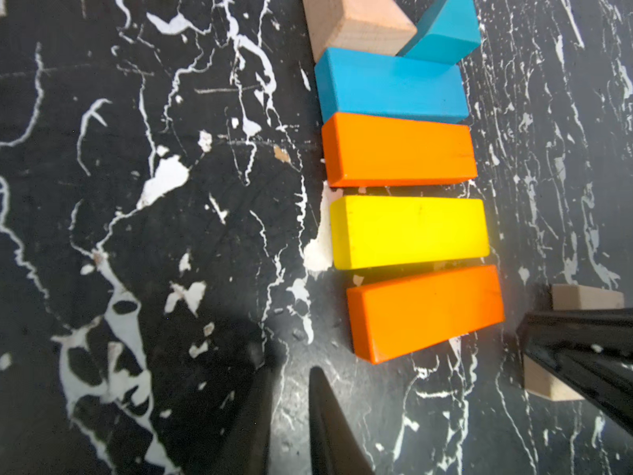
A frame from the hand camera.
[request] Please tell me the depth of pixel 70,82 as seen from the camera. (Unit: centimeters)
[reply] The camera is 8.6 centimeters from pixel 70,82.
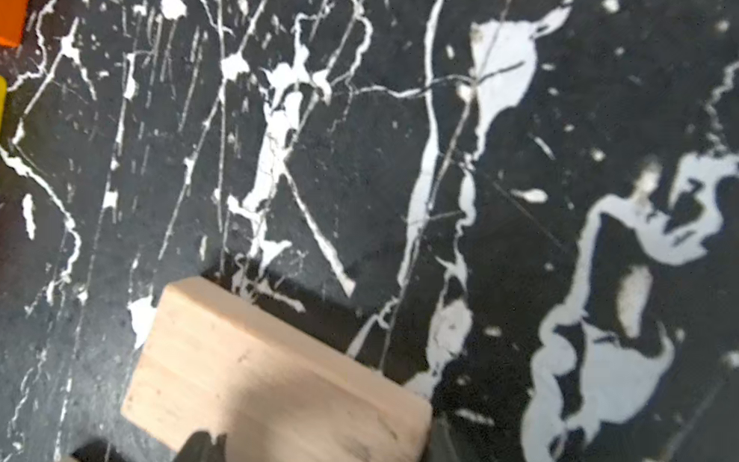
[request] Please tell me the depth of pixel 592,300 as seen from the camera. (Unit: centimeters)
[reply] The camera is 10.6 centimeters from pixel 592,300.
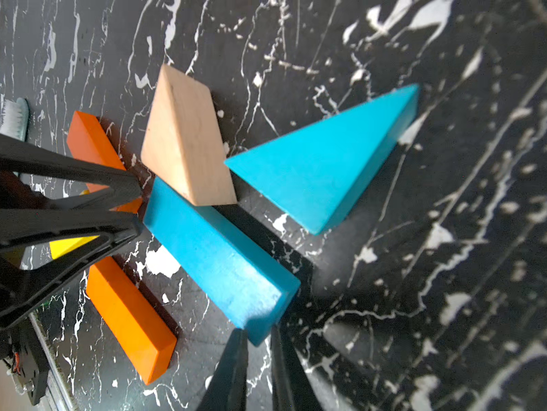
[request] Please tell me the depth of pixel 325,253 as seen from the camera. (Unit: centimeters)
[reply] The camera is 9.3 centimeters from pixel 325,253.
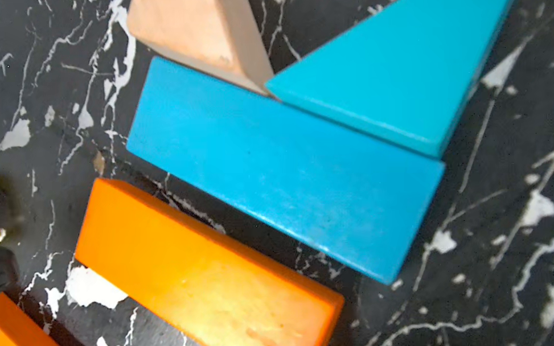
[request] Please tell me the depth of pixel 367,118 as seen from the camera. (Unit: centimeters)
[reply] The camera is 8.1 centimeters from pixel 367,118.
